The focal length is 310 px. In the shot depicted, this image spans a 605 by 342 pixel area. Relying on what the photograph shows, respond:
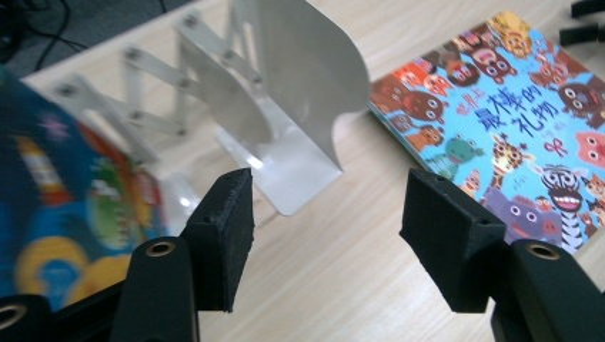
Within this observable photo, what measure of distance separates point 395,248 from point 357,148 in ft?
0.39

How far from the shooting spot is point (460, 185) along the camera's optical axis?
30.8 centimetres

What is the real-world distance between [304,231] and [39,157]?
224mm

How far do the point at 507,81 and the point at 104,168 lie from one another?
433 mm

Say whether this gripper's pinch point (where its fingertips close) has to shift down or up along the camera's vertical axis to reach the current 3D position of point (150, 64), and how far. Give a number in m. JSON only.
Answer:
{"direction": "up", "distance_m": 0.090}

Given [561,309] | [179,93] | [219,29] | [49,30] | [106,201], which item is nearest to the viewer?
[561,309]

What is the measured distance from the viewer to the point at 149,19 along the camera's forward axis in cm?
132.7

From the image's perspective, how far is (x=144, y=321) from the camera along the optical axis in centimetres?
4.8

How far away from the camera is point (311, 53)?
9.81 inches

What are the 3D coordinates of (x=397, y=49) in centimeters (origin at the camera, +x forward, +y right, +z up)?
(43.1, 13.2, 17.1)

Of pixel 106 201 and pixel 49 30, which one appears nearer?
pixel 106 201

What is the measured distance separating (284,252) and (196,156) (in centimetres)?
15.0

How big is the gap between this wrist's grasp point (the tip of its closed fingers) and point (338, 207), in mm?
225

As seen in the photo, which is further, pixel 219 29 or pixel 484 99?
pixel 219 29

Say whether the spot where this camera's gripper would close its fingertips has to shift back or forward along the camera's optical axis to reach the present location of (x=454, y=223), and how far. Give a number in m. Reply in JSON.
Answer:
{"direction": "back", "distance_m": 0.038}

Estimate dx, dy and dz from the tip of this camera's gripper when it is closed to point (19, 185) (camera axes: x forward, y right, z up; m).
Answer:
(0.040, -0.151, 0.000)

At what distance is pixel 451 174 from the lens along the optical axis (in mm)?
313

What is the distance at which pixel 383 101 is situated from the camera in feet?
1.14

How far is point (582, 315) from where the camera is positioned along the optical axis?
49 millimetres

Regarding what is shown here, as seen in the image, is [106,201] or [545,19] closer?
[106,201]

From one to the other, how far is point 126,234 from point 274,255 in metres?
0.14

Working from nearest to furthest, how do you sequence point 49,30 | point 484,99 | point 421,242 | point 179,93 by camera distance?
point 421,242 → point 179,93 → point 484,99 → point 49,30

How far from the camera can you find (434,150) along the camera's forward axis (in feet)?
1.06

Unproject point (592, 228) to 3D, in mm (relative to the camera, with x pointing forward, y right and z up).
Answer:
(294, 277, -55)

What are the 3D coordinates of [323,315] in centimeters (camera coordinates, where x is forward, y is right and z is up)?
(29.2, 1.9, -13.7)

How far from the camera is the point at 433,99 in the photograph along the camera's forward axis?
35.2 centimetres

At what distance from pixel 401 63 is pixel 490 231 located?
39.7cm
